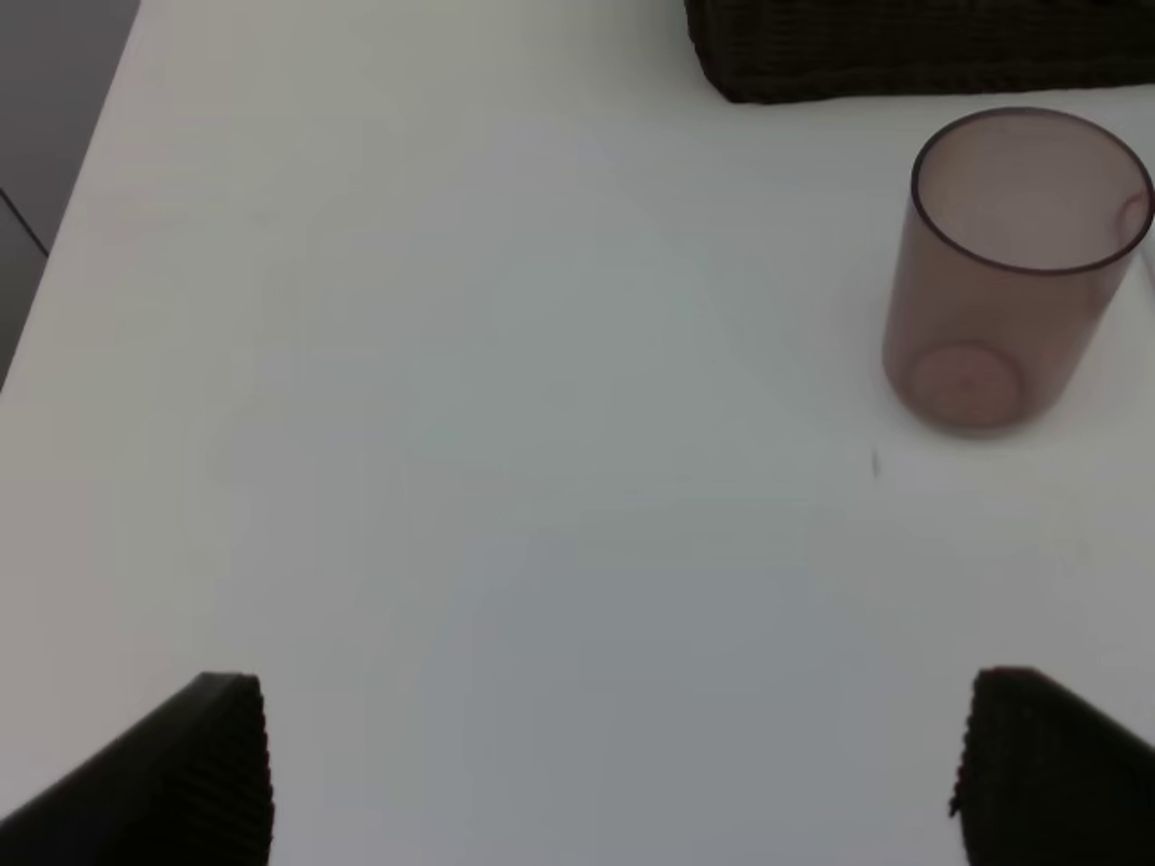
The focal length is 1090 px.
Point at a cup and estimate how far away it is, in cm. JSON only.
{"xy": [1011, 271], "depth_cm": 31.6}
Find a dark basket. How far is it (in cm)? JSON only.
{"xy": [901, 46], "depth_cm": 46.7}
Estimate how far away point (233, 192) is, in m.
0.48
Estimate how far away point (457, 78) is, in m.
0.52
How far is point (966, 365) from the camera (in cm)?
35.9
